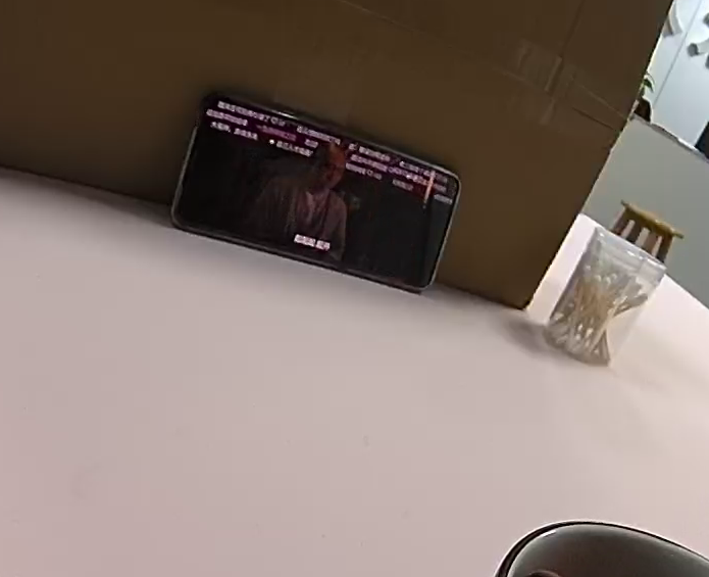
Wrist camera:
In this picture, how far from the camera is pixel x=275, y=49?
38.4 cm.
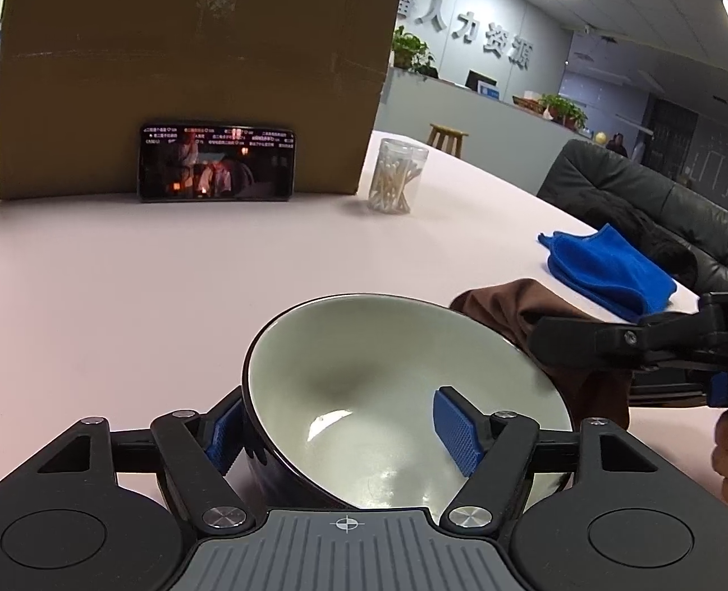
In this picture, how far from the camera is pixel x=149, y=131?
31.8 cm.
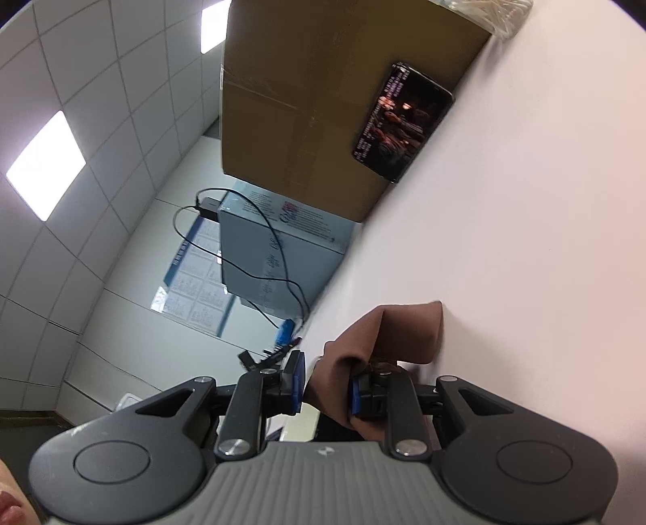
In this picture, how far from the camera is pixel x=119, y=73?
150.6 cm.
